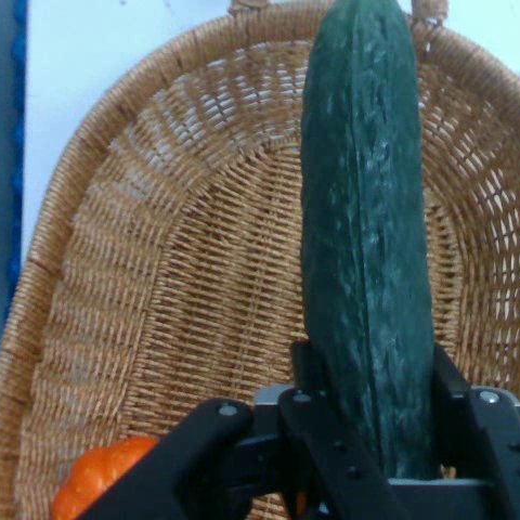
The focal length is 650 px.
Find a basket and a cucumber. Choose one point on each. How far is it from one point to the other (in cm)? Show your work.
Basket: at (157, 303), depth: about 37.6 cm
Cucumber: at (367, 293), depth: about 14.9 cm
Gap in the image plane: about 8.5 cm
Depth gap = 37.6 - 14.9 = 22.7 cm
Distance = sqrt(gap in the image plane^2 + depth gap^2) = sqrt(8.5^2 + 22.7^2) = 24.2 cm
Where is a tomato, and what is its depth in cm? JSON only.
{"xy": [100, 466], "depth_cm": 30.7}
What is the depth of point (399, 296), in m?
0.151
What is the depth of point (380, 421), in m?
0.143
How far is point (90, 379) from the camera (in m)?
0.357
